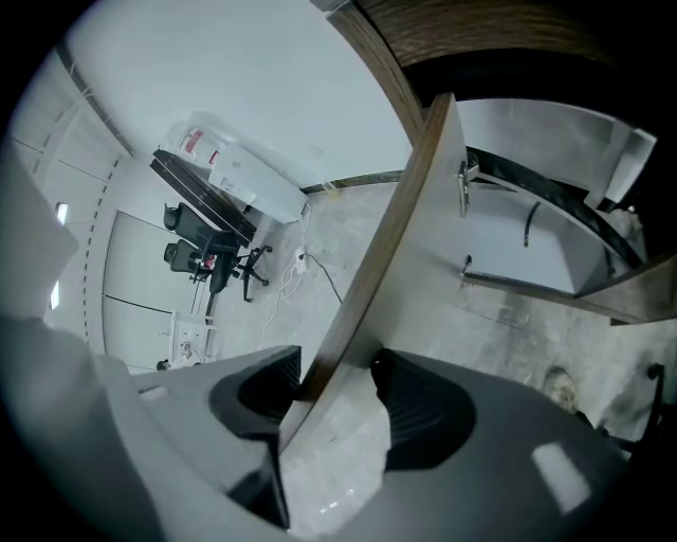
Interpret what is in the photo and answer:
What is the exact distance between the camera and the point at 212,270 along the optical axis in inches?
60.53

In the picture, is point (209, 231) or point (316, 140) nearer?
point (316, 140)

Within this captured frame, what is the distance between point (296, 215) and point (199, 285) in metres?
3.123

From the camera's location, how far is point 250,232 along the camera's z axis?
7.179 ft

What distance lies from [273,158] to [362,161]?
71.7 centimetres

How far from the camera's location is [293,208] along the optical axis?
4.600 feet

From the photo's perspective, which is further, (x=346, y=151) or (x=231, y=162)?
(x=231, y=162)

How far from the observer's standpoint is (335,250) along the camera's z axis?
106.5cm

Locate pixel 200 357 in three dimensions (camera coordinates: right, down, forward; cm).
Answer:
(-251.4, 162.8, 215.5)

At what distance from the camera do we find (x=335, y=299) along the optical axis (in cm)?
95.0

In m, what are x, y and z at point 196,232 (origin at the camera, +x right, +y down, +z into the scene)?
(-1.386, -0.357, 1.241)

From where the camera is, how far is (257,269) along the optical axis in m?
1.747

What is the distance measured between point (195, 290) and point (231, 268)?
2713 millimetres

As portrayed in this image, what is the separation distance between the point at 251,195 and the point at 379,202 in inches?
39.53

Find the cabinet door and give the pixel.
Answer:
(423, 213)

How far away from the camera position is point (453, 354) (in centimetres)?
51.1

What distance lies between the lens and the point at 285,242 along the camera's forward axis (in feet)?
4.990

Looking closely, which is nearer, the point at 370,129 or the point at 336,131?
the point at 370,129
